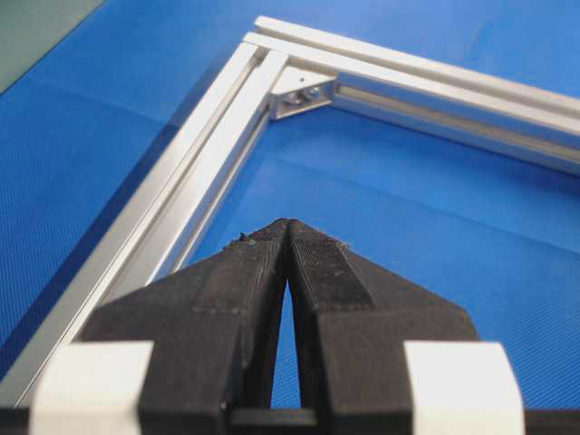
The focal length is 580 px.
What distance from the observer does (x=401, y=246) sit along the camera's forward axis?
283 millimetres

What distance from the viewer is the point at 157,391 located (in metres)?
0.06

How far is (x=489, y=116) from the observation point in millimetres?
313

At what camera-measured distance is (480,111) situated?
0.31 m

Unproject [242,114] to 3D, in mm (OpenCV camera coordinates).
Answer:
(-19, -51, 298)

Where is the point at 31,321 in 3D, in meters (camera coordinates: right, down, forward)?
(-0.106, 0.046, 0.246)

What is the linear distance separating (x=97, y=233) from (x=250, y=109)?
0.326 ft

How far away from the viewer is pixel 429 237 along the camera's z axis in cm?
28.7

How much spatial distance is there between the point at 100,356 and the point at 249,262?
4.2cm

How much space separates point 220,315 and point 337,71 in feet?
0.88

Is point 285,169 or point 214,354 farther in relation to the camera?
point 285,169

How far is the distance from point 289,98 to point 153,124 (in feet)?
0.26

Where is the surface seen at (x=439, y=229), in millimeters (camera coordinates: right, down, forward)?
(81, 8, 291)

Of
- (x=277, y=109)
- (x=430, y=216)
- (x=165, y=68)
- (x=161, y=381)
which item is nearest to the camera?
(x=161, y=381)

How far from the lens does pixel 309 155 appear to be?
0.32m

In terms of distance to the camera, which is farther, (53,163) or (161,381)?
(53,163)

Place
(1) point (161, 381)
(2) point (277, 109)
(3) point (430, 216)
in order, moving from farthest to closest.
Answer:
1. (2) point (277, 109)
2. (3) point (430, 216)
3. (1) point (161, 381)

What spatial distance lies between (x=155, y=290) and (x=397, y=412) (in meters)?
0.04

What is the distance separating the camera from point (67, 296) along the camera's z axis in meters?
0.23

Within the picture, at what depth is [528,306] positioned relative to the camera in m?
0.27

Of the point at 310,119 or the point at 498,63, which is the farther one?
the point at 498,63

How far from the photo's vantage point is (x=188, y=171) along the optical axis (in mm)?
281

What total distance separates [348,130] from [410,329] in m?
0.27
